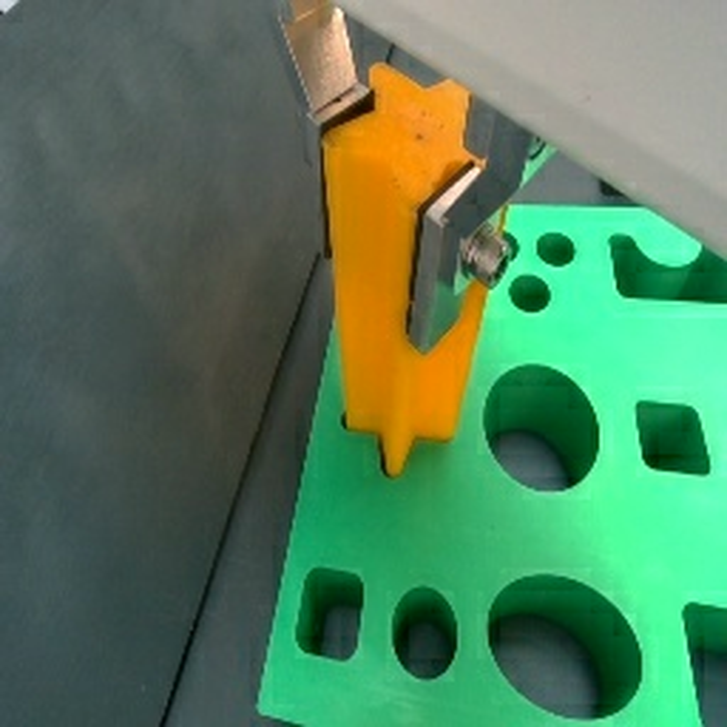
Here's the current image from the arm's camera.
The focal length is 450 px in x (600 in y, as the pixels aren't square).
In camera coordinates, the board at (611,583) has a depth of 17.2 centimetres.
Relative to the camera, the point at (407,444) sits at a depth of 20.5 centimetres.
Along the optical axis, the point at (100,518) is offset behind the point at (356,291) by 6.7 centimetres.
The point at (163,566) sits 22.9 centimetres from the camera.
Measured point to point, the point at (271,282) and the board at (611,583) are 23.5 centimetres apart.
